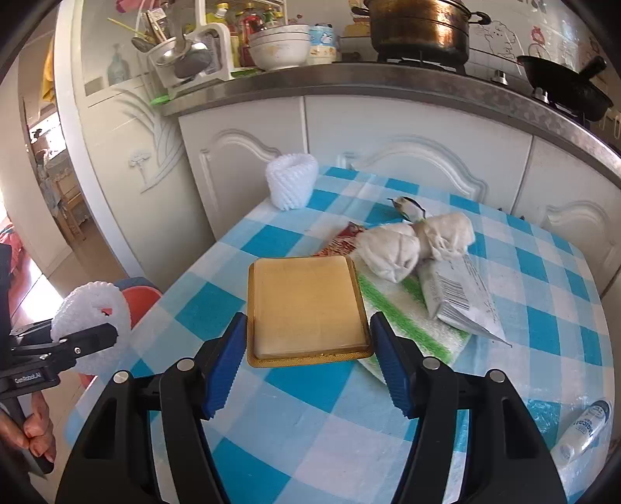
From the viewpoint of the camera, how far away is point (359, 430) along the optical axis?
130mm

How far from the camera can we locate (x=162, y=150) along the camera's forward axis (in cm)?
57.7

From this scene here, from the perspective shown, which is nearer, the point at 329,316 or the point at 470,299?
the point at 329,316

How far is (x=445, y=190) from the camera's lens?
1.194ft

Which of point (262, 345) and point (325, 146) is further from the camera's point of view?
point (325, 146)

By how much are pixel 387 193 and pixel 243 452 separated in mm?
375

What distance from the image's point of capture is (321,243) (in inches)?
10.77

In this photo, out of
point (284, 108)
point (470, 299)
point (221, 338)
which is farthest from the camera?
point (284, 108)

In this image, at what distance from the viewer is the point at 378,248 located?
16.6 centimetres

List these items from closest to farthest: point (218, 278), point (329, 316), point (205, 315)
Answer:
point (329, 316) < point (205, 315) < point (218, 278)

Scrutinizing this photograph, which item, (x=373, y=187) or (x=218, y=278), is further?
(x=373, y=187)

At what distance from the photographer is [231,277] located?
24.3 cm

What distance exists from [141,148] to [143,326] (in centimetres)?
60.1

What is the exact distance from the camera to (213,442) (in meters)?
0.12

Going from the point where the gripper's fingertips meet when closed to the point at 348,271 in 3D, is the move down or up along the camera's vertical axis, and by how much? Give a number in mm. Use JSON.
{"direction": "up", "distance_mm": 28}

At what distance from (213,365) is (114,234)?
26.19 inches

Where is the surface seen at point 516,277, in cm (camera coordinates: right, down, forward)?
(25.2, 2.6, 21.3)

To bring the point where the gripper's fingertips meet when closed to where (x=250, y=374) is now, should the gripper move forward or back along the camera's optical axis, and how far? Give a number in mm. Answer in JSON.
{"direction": "forward", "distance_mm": 37}

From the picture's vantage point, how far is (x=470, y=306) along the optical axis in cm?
14.7

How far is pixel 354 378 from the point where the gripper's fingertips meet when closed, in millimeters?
70

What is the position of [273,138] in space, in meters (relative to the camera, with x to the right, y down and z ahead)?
(-0.079, -0.247, 0.452)

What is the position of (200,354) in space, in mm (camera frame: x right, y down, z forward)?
(-43, 38, 80)

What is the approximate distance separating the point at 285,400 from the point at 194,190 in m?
0.80

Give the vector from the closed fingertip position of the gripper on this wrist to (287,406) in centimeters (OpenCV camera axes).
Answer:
(-1.8, 7.1, 1.7)

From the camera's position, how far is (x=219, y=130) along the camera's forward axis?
49.0 cm

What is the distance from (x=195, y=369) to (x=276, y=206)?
0.28m

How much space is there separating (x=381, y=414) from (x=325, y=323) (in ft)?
0.31
